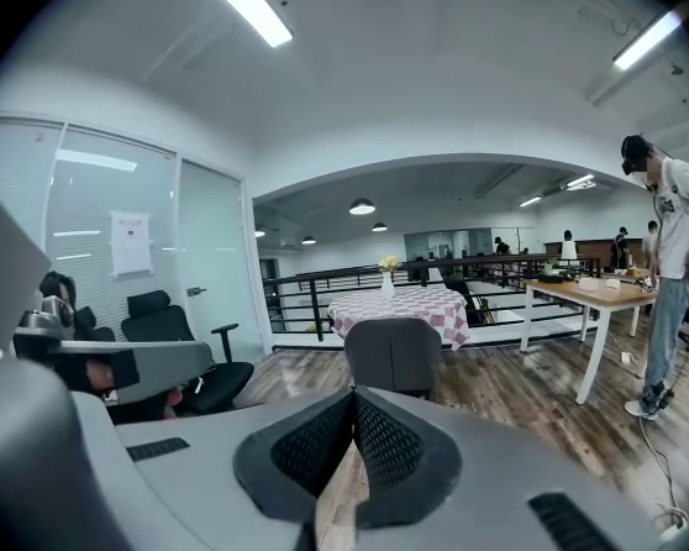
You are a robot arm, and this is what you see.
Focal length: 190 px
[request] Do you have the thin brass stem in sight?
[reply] No
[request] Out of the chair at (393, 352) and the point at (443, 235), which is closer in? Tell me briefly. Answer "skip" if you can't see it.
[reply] The chair at (393, 352).
